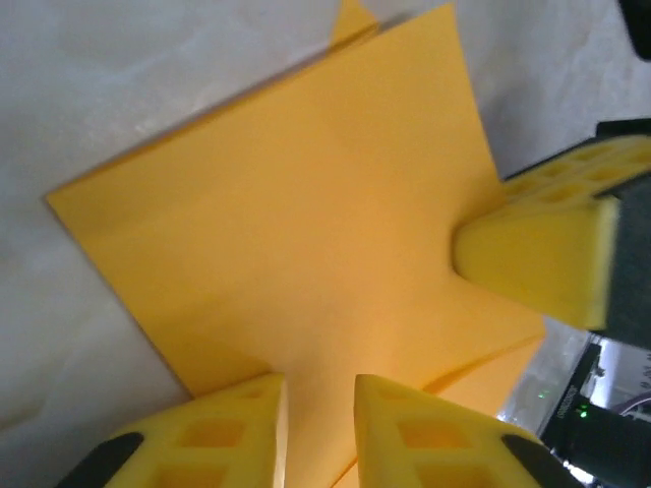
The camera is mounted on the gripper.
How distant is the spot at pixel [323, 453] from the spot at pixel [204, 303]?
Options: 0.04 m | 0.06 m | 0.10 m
0.06 m
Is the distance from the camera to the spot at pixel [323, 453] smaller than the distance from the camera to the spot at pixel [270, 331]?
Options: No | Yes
No
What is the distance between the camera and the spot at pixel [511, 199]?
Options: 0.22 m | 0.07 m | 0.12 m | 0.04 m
0.12 m
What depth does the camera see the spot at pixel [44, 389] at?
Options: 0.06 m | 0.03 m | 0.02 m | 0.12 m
0.06 m
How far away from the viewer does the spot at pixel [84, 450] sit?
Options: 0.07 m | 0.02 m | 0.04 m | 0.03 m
0.07 m
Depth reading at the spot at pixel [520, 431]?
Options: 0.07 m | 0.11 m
0.07 m
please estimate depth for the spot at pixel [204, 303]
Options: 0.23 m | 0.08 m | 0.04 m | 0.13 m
0.08 m
